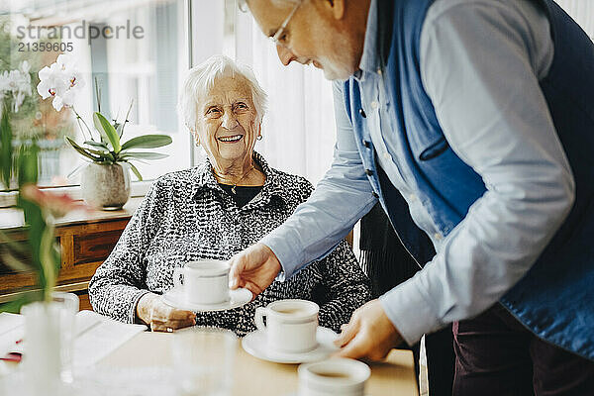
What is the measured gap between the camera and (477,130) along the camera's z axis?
2.97 ft

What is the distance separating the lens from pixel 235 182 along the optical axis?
206cm

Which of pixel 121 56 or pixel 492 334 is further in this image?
pixel 121 56

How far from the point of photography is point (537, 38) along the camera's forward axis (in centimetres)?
99

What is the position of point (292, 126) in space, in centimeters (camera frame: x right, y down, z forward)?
(-2, -32, 289)

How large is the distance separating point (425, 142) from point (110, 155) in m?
1.49

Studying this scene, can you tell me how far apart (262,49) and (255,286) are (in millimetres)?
1611

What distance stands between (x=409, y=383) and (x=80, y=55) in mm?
2071

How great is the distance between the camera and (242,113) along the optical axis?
2.05 metres

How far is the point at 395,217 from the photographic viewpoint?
4.42ft

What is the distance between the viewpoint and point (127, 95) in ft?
9.19

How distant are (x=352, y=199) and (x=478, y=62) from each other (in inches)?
23.7

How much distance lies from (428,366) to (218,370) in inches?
59.6

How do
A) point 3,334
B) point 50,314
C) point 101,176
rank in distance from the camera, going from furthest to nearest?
1. point 101,176
2. point 3,334
3. point 50,314

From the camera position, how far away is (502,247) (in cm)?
94

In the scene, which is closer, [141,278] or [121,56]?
[141,278]

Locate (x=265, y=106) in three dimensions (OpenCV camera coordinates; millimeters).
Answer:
(-101, -297, 2119)

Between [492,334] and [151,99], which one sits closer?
[492,334]

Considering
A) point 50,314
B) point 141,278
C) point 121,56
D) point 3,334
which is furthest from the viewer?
point 121,56

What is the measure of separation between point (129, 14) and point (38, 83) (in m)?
0.53

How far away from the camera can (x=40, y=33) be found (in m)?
2.51

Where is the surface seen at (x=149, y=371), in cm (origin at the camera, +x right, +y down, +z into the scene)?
(-25, 30, 111)

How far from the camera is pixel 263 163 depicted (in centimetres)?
208
